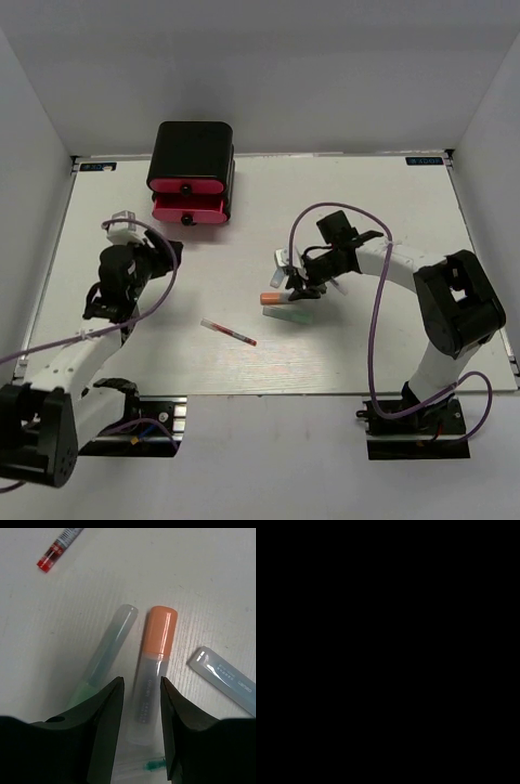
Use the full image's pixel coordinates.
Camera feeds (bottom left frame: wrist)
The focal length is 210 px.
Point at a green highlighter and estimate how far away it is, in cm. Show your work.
Pixel: (106, 653)
Edge pixels: (93, 654), (112, 664)
Span in the image = √((112 - 93)² + (664 - 654)²) = 21 px
Physical span ≈ 1.9 cm
Distance from the camera = focal length × physical span / span in the image = 210 × 1.9 / 21 = 19.0 cm
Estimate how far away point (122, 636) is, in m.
0.179
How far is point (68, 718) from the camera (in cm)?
7.6
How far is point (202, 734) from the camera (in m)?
0.043
